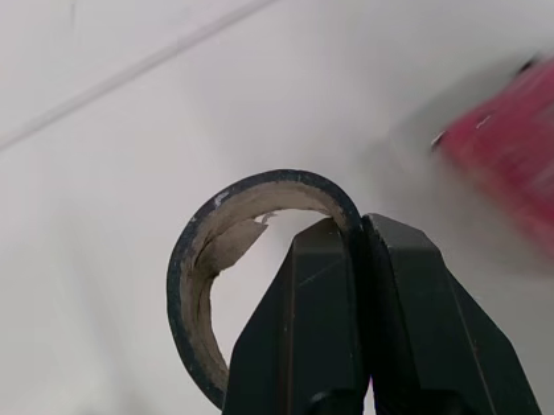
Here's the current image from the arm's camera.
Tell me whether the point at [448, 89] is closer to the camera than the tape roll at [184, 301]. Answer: no
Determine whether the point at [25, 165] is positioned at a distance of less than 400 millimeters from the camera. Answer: yes
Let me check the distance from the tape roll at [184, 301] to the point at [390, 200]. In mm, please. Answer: about 92 millimeters
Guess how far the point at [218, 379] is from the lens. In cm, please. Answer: about 8.6 centimeters
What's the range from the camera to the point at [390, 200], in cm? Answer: about 16.4 centimeters
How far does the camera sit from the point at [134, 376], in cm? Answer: about 16.3 centimeters
